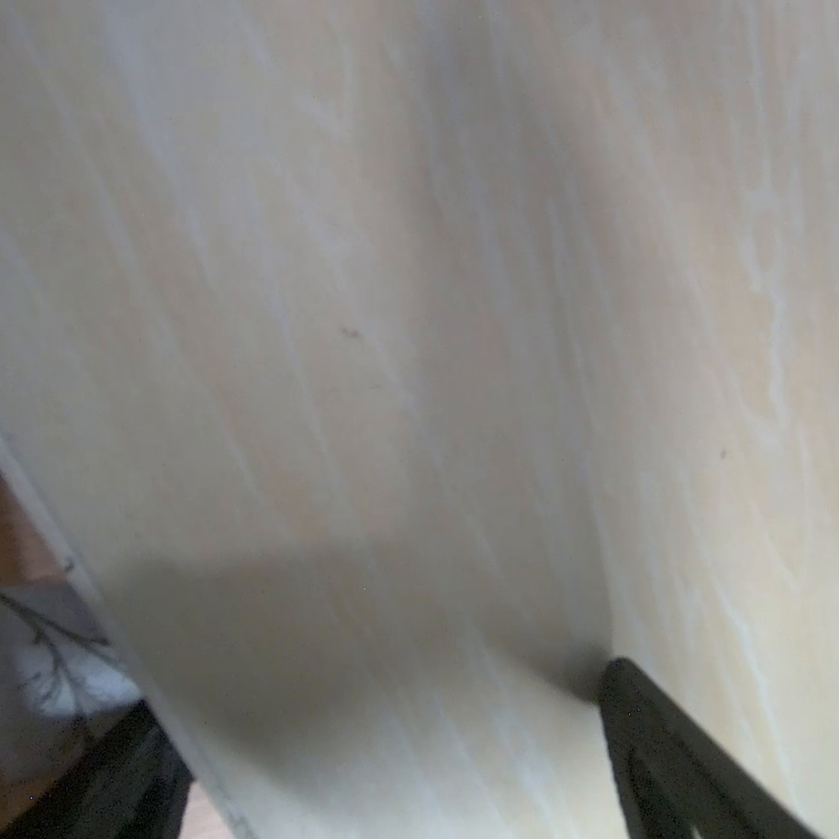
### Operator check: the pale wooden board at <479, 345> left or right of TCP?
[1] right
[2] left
[1] right

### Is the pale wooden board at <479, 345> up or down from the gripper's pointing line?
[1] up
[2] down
[1] up

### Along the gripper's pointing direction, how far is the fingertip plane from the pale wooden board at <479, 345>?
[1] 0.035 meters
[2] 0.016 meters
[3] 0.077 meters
[2] 0.016 meters

